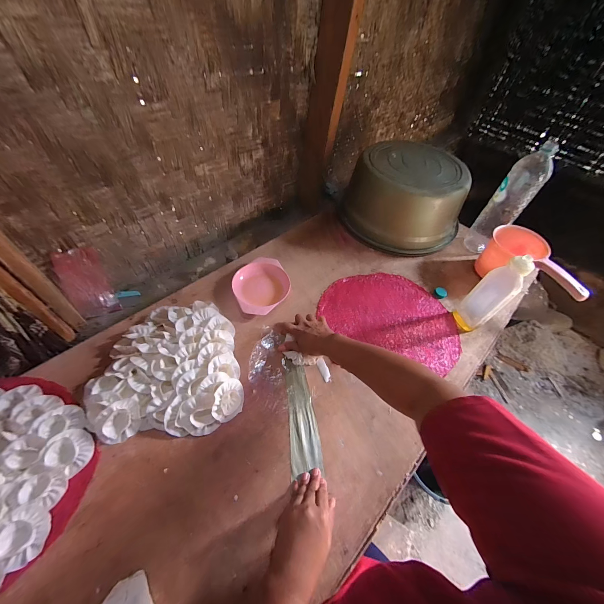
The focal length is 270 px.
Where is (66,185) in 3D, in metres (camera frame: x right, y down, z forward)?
(-0.481, -0.238, 0.549)

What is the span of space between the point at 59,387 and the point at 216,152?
0.651 metres

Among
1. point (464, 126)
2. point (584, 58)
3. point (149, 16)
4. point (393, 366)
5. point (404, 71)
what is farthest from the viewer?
point (464, 126)

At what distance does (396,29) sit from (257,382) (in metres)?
1.137

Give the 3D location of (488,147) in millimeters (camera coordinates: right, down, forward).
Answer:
(1148, -951, 1656)

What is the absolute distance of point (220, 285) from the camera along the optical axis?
28.22 inches

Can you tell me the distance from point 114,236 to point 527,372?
2.205 m

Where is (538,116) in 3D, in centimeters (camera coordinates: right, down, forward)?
(127.6, -100.1, 145.0)

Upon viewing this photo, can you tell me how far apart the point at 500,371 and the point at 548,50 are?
1701 mm

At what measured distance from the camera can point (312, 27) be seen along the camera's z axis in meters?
0.674

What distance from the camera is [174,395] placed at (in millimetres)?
511

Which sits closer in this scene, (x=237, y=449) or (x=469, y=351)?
(x=237, y=449)

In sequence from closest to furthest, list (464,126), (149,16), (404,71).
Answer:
(149,16) → (404,71) → (464,126)

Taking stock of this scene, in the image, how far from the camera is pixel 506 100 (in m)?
1.496

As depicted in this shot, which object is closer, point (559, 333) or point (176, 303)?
point (176, 303)

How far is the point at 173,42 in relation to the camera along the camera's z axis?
51.4cm

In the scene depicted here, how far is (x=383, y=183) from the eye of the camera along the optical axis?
776 millimetres

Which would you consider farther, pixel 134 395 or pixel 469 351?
pixel 469 351

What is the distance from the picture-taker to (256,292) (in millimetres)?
707

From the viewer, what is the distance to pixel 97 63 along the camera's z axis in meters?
0.463

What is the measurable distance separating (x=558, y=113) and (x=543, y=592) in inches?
81.65

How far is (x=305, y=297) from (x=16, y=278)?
593 millimetres

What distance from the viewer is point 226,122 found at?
69.3cm
